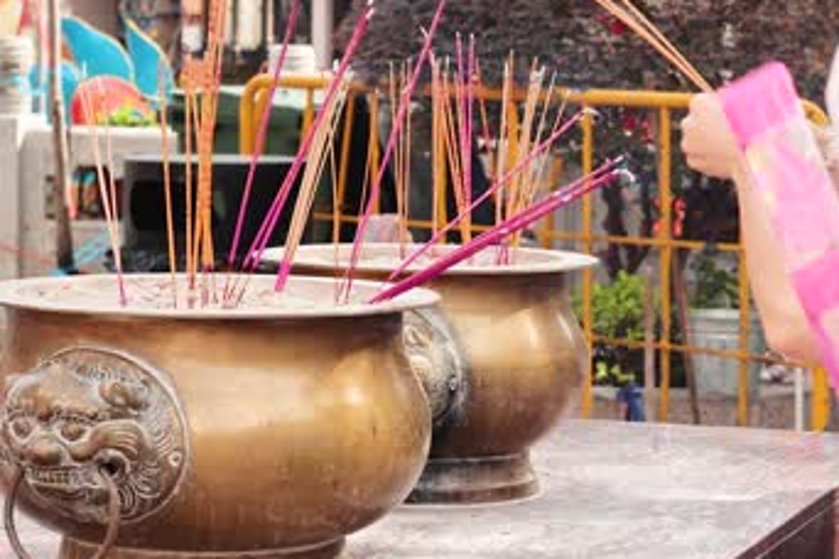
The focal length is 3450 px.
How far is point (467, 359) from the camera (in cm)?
344.4
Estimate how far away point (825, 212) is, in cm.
220.8
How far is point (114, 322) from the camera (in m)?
2.944
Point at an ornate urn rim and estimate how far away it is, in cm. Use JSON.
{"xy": [467, 268], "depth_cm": 352.0}
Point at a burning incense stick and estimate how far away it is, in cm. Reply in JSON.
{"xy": [393, 140], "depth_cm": 336.9}
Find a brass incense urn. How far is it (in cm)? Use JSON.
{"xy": [484, 361], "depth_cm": 345.3}
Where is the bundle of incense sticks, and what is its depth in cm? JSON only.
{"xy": [204, 136], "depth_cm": 305.2}
